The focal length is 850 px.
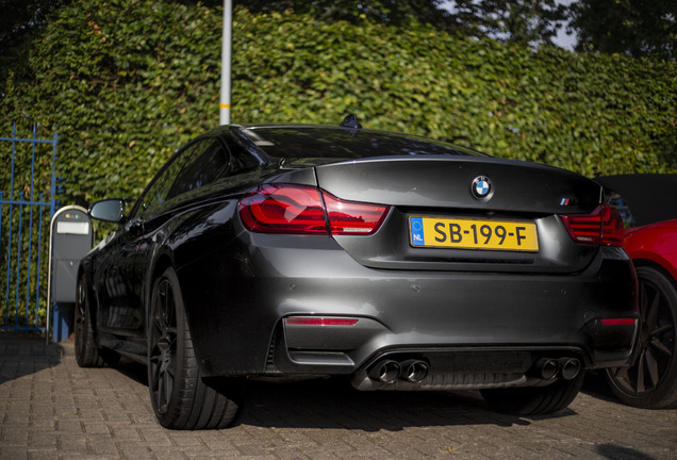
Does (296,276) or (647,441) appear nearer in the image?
(296,276)

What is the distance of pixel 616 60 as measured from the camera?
9781 millimetres

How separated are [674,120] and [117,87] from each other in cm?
632

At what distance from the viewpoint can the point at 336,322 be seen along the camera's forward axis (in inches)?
126

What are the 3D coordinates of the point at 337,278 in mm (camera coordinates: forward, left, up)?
(3223, 2, -185)

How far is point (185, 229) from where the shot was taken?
3.95 metres

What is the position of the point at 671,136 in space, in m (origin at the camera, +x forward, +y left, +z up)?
(9.84, -3.87, 1.08)

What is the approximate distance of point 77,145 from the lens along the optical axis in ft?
27.9

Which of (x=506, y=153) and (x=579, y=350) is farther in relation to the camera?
(x=506, y=153)

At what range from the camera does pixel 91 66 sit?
28.1 feet

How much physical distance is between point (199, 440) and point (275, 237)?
3.68ft

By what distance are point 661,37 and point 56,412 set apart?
22082 mm

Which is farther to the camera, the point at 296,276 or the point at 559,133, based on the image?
the point at 559,133

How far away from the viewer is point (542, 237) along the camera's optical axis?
3570mm

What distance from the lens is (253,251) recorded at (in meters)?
3.31

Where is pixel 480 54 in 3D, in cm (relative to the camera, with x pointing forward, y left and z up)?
(916, -154, 190)

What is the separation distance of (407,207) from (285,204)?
1.59 ft

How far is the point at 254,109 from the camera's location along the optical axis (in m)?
8.61

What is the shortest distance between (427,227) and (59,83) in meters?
6.21

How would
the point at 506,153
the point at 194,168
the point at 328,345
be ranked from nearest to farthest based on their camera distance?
the point at 328,345
the point at 194,168
the point at 506,153

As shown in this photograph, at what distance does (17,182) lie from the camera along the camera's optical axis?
28.6ft

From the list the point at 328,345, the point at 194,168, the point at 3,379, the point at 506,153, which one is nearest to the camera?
the point at 328,345

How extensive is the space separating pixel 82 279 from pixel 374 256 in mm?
4030
